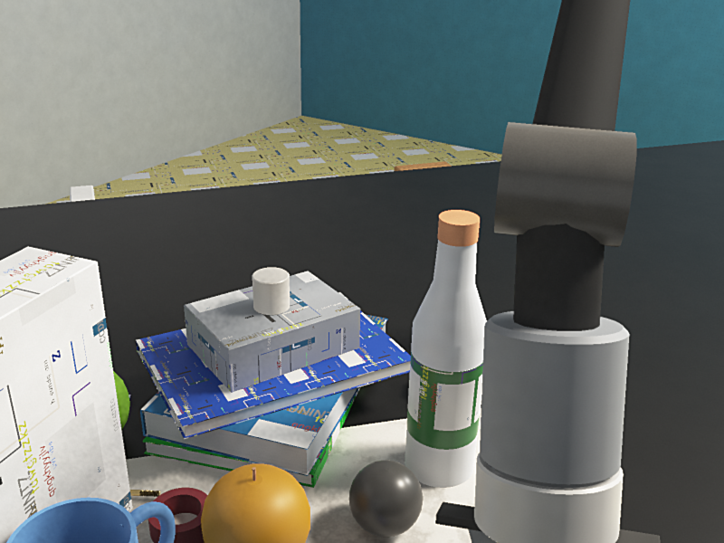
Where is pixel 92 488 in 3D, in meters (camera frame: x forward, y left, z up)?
(0.561, 0.196, -0.157)

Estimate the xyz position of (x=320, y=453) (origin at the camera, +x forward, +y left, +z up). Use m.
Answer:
(0.659, 0.035, -0.156)

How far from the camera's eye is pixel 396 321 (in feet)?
2.950

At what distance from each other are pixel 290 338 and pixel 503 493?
1.085 feet

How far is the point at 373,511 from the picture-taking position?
0.566 m

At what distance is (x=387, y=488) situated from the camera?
56.8 centimetres

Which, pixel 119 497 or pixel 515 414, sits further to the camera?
pixel 119 497

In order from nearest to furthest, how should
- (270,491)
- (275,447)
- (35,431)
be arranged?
1. (35,431)
2. (270,491)
3. (275,447)

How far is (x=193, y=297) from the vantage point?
3.092 feet

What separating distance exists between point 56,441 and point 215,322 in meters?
0.198

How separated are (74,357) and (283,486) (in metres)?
0.169

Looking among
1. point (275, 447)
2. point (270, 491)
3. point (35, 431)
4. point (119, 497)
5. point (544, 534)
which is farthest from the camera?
point (275, 447)

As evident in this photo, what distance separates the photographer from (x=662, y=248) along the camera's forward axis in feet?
3.624

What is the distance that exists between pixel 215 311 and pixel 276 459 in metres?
0.148

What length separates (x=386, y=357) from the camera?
2.365 feet

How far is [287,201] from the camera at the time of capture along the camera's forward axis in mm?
1241

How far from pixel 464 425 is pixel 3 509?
33.8cm

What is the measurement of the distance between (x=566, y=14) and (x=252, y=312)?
37.6 centimetres

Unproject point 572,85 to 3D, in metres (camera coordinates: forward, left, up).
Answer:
(0.407, -0.111, 0.098)

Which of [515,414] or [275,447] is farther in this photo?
[275,447]

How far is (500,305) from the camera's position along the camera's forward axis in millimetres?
940

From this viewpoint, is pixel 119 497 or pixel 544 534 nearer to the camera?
pixel 544 534

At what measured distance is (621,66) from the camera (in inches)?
17.59
